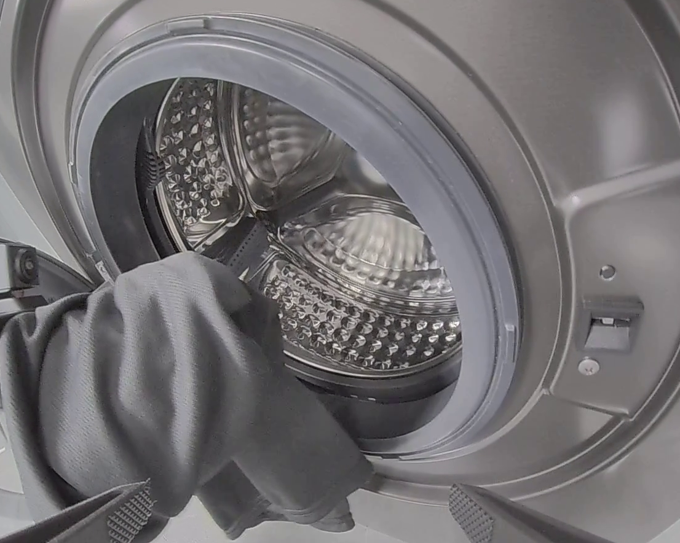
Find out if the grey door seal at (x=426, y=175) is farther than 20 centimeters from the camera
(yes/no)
no
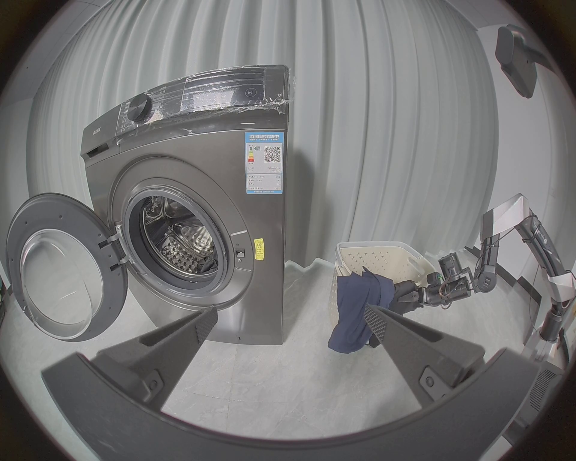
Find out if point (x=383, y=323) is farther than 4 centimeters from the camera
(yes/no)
yes
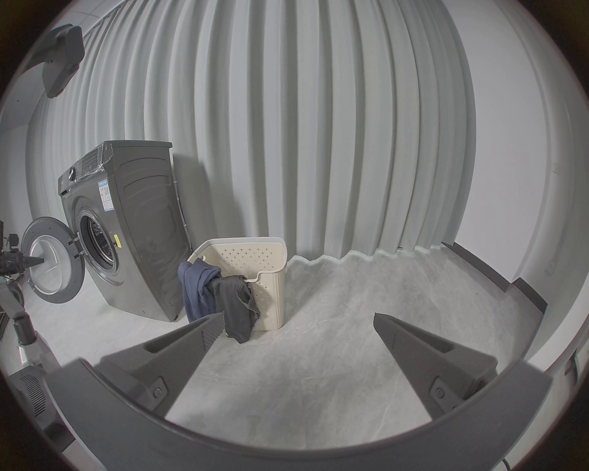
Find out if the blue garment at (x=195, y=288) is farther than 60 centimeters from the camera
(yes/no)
no
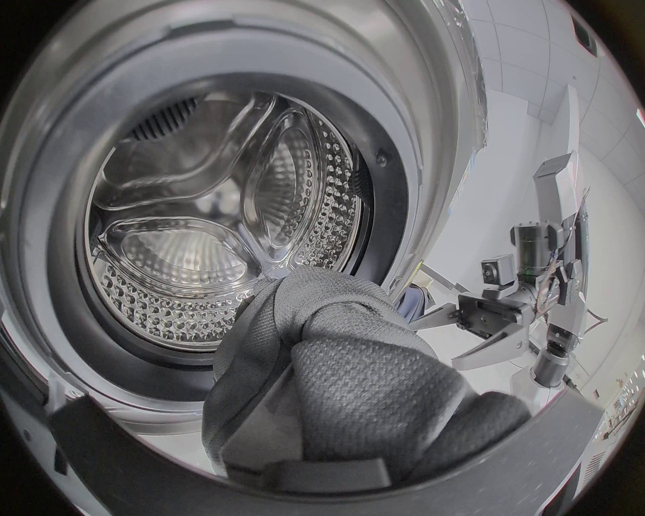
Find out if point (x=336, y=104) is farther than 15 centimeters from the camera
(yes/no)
no
